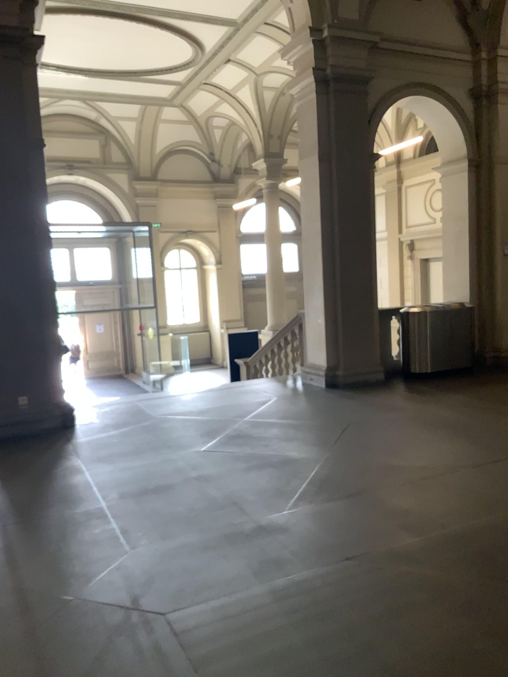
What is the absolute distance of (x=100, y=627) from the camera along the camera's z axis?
8.42ft

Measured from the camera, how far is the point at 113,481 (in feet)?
14.6

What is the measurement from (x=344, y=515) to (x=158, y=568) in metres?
1.22

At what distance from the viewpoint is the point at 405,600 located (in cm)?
263

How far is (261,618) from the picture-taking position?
8.38 ft

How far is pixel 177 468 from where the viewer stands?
472 centimetres

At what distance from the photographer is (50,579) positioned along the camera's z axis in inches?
118

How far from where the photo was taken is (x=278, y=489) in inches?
163

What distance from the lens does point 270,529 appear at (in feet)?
11.4

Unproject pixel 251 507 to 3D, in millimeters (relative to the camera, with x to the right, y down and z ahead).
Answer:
(-10, 1189, 3820)

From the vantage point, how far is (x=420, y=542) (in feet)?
10.4

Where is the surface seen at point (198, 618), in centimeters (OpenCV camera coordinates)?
(-25, 131, 258)

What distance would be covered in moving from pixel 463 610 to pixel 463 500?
1288 mm

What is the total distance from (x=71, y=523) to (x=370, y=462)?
90.7 inches

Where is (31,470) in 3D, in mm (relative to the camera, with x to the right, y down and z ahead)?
(-1864, 1178, 4789)
